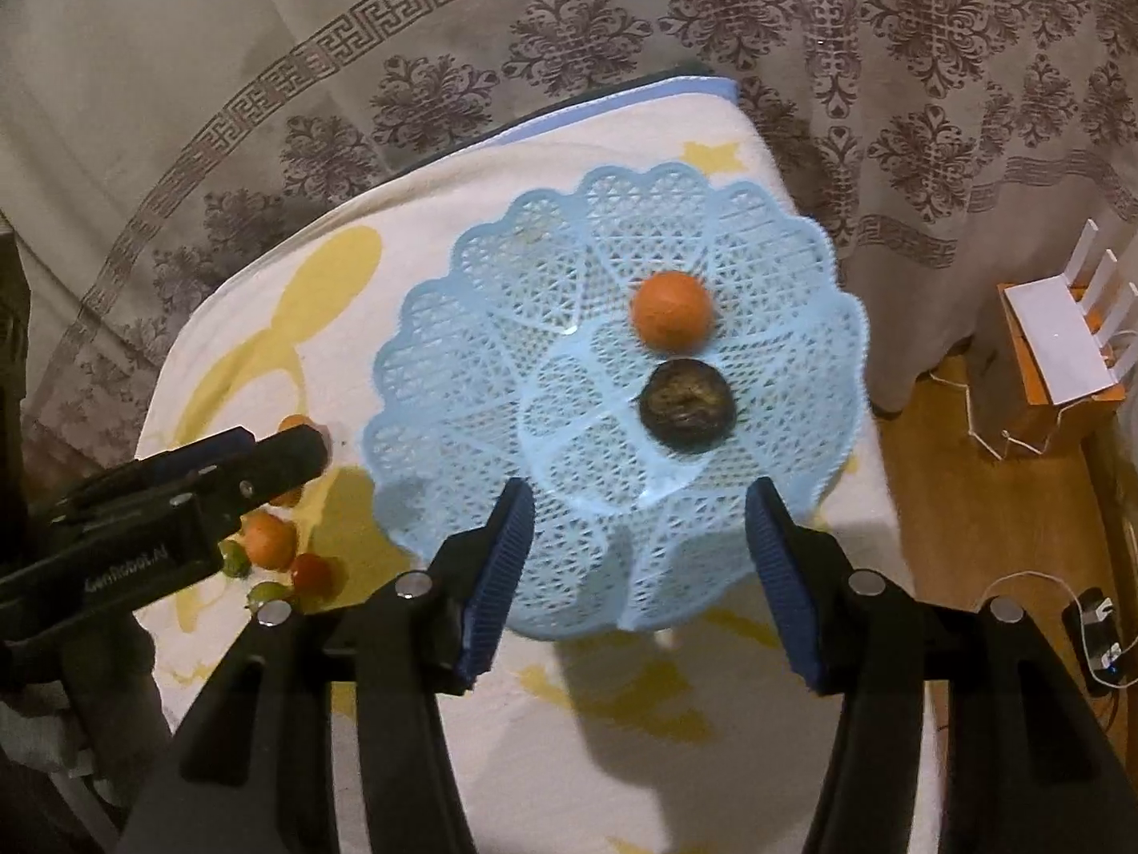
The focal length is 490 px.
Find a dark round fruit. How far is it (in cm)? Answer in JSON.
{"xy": [687, 400], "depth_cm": 19.7}
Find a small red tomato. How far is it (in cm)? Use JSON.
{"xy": [313, 577], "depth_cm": 22.5}
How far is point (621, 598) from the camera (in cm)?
15.7
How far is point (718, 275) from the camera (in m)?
0.233
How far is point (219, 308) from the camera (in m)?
0.452
